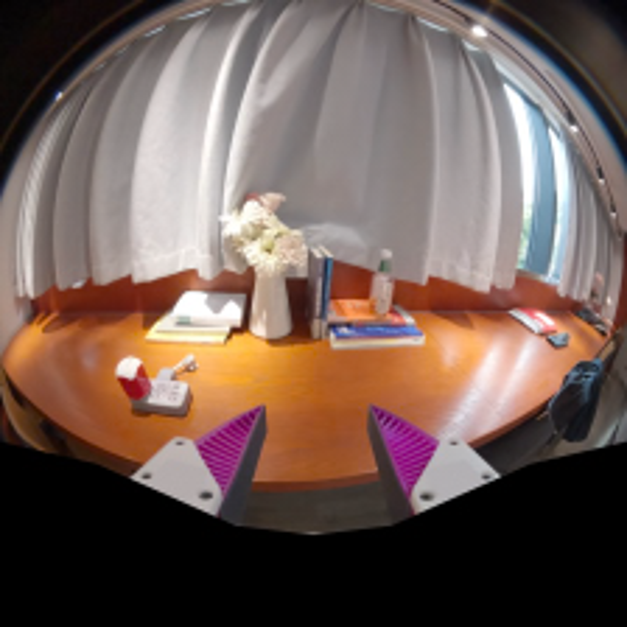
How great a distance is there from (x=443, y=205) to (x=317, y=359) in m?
0.67

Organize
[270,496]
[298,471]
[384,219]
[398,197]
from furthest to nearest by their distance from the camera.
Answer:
[270,496] → [384,219] → [398,197] → [298,471]

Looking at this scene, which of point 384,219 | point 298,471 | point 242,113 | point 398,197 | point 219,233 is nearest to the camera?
point 298,471

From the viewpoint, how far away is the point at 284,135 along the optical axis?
0.59 metres

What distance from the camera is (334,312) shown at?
2.489 ft

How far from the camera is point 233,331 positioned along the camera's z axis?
0.73 m

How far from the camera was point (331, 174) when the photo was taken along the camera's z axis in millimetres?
668

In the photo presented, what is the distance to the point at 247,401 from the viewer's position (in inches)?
18.69

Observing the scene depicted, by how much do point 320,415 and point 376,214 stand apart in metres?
0.63

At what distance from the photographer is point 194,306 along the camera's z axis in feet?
2.30

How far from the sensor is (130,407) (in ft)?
1.29

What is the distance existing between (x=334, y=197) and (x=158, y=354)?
0.71 m

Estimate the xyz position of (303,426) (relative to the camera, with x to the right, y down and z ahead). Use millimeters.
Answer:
(-19, 214, 425)

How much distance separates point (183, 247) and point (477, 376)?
0.97 meters

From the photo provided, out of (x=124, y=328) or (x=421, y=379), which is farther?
(x=124, y=328)

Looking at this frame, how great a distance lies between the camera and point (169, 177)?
21.75 inches

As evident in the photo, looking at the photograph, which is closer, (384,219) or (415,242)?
(415,242)

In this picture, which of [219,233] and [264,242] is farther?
[219,233]

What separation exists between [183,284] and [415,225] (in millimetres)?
796

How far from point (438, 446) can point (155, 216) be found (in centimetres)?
78.7

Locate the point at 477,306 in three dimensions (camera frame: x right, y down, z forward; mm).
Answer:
(757, -29, 953)

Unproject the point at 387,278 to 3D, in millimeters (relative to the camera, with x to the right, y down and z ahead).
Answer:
(217, -101, 695)

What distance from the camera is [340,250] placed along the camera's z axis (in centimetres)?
78.0
